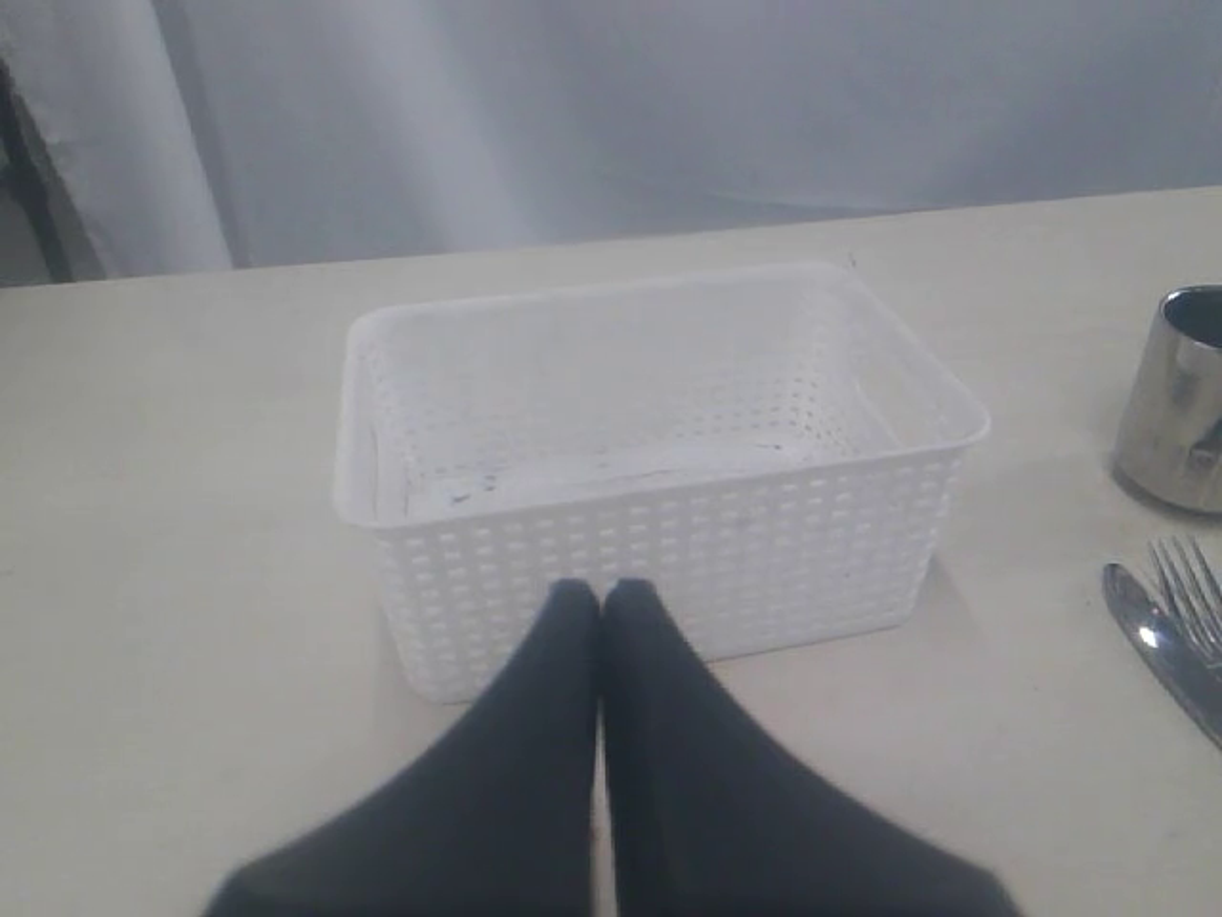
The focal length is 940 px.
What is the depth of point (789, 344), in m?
0.436
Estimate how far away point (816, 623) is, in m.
0.346
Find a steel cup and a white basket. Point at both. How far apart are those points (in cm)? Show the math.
Steel cup: at (1180, 400), depth ≈ 38.1 cm
White basket: at (650, 535), depth ≈ 30.1 cm
Gap in the image plane ≈ 22.1 cm
Depth gap = 38.1 − 30.1 = 8.0 cm
Distance = √(gap in the image plane² + depth gap²) = √(22.1² + 8.0²) = 23.5 cm
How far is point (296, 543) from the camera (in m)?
0.419
